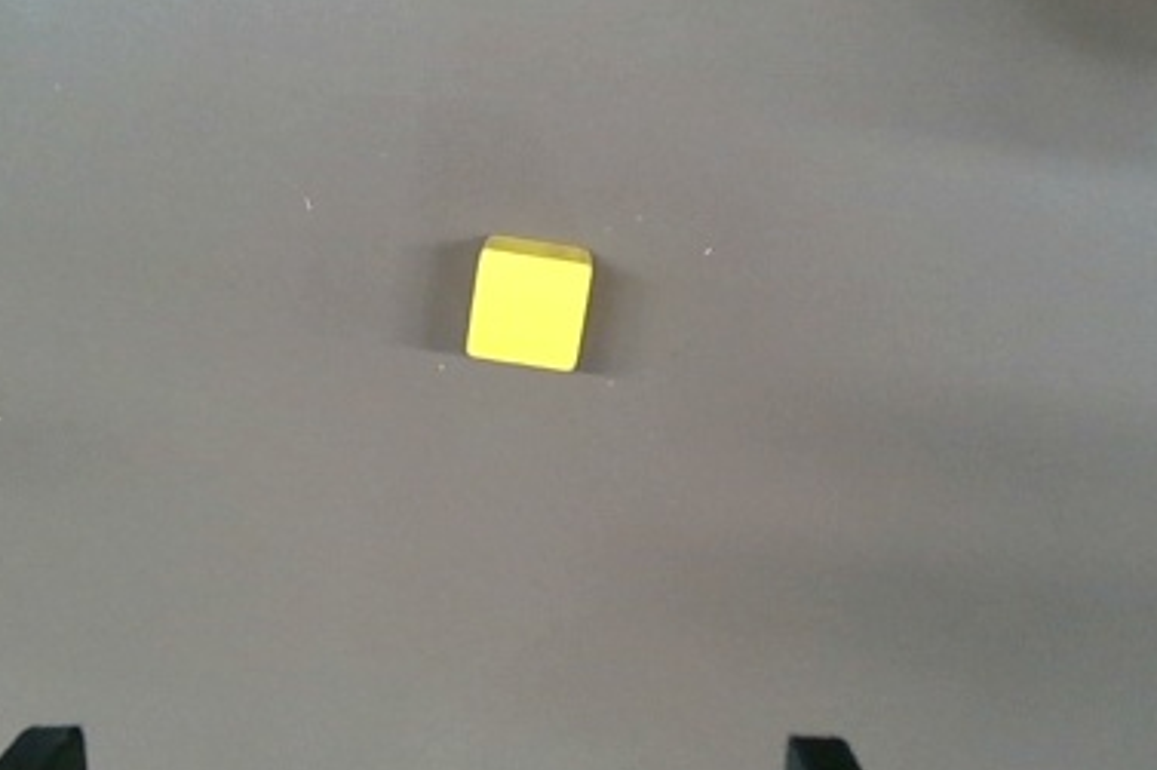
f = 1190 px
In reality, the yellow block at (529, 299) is 5 centimetres wide.
